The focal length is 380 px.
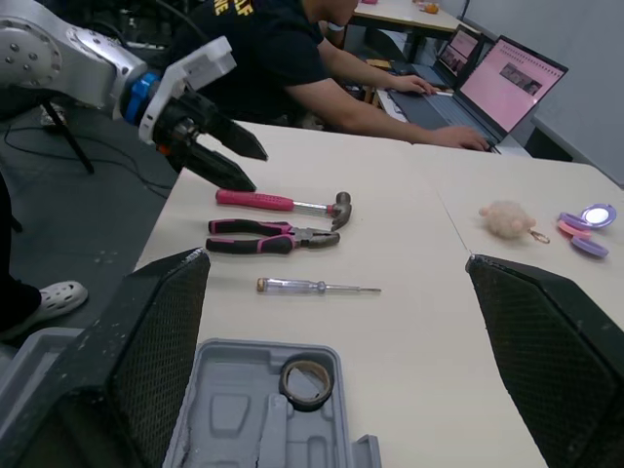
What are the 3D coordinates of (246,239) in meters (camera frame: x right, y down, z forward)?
(-0.076, 0.004, 0.446)

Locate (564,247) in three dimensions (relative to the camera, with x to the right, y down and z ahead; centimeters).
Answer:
(35.2, 1.6, 52.1)

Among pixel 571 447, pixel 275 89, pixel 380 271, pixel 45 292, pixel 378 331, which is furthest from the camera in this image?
pixel 45 292

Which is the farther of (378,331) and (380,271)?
(380,271)

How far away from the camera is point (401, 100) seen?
1126mm

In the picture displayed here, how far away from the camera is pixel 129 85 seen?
33.2 centimetres

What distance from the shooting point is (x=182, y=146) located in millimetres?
340

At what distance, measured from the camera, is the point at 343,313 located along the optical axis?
0.38m

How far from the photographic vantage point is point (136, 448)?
0.198 ft

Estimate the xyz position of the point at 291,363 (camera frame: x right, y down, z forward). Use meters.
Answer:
(-0.016, 0.104, 0.309)

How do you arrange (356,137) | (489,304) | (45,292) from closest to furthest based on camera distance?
1. (489,304)
2. (356,137)
3. (45,292)

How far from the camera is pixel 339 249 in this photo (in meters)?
0.45

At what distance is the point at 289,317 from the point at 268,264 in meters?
0.07

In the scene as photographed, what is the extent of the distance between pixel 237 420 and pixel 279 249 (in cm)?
19.3

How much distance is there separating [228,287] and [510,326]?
0.33m

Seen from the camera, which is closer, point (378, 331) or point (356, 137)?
point (378, 331)

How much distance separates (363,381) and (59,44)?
0.37 m

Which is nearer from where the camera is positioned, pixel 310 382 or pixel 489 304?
pixel 489 304

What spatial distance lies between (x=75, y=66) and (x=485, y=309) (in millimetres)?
363

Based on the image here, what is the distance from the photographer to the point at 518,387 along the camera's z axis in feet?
0.26

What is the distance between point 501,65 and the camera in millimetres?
1060

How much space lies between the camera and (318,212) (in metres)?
0.50

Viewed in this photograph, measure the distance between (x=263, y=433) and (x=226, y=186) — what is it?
220 millimetres
